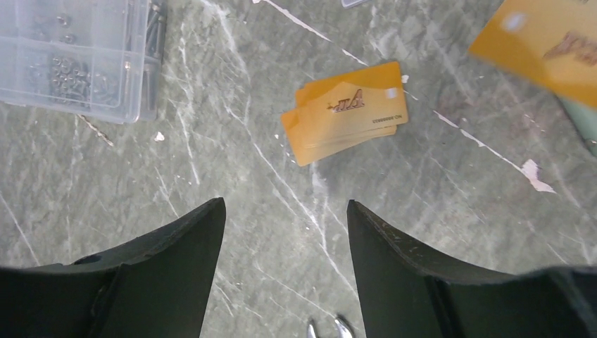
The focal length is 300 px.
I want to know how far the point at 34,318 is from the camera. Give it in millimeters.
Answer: 46 mm.
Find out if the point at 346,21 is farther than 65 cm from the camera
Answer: No.
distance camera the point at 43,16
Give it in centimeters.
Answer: 33.9 cm.
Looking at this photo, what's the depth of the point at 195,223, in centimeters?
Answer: 10.7 cm.
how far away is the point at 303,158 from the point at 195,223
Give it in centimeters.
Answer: 19.4 cm.
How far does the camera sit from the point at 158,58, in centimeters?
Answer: 31.8 cm.
